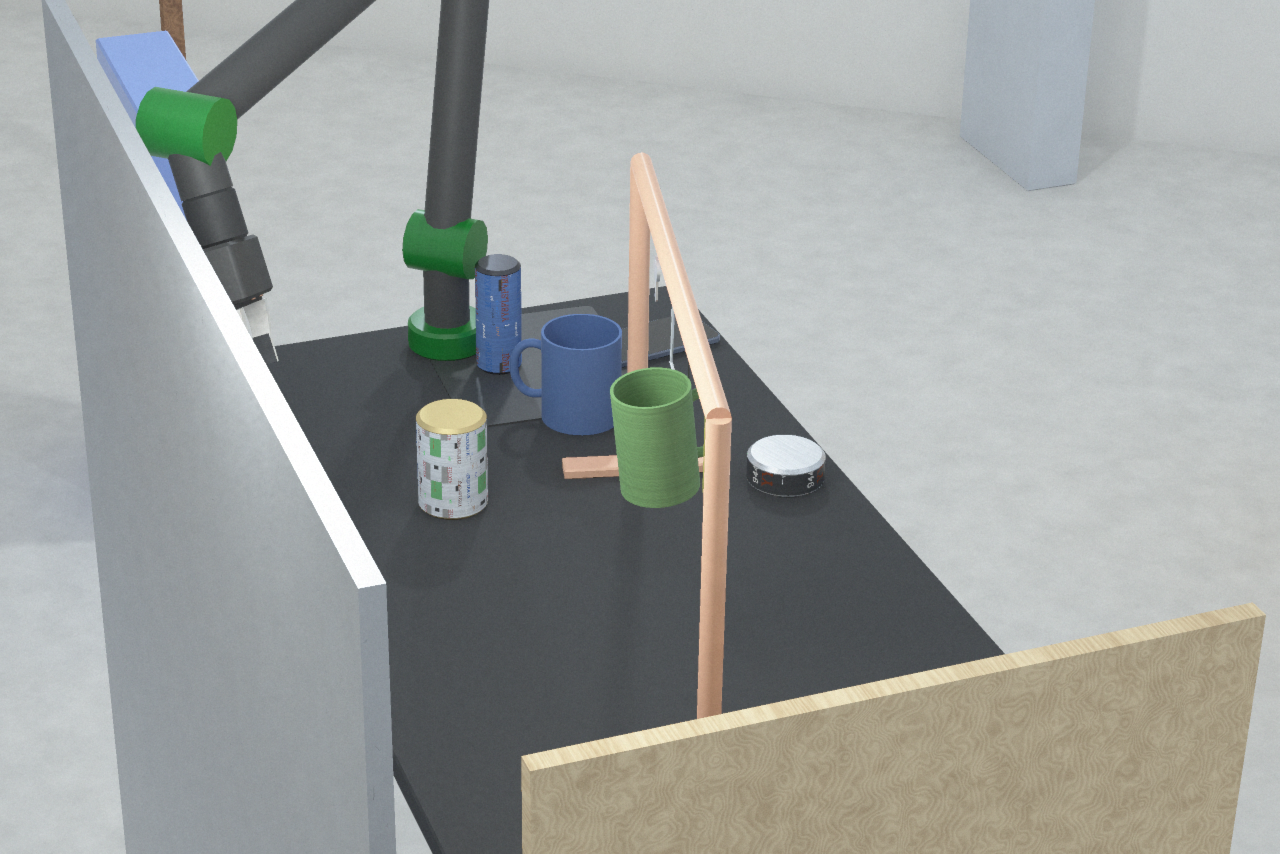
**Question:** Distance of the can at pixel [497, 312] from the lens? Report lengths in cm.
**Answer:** ~305cm

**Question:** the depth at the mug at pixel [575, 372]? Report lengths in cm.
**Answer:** ~293cm

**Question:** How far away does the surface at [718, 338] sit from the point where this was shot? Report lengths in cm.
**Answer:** ~317cm

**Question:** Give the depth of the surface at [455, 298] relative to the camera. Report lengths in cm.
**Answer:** ~311cm

